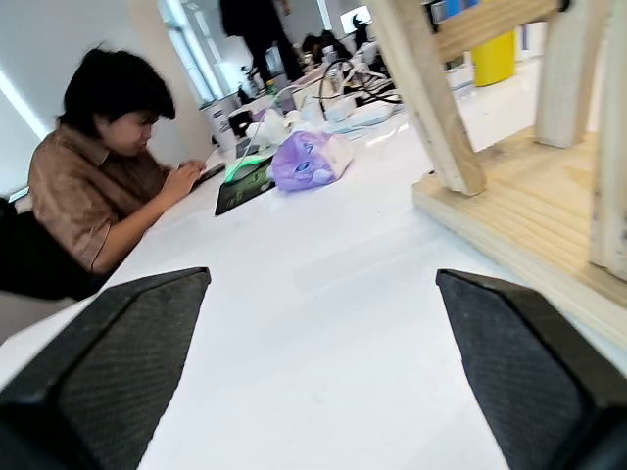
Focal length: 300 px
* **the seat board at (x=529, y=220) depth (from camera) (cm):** 19.2
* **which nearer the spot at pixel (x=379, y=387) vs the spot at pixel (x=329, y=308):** spot at pixel (x=379, y=387)
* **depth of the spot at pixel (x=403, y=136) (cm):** 50.9
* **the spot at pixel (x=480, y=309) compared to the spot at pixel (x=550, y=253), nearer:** spot at pixel (x=480, y=309)
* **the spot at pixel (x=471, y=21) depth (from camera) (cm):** 19.0
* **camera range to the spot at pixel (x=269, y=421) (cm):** 18.0
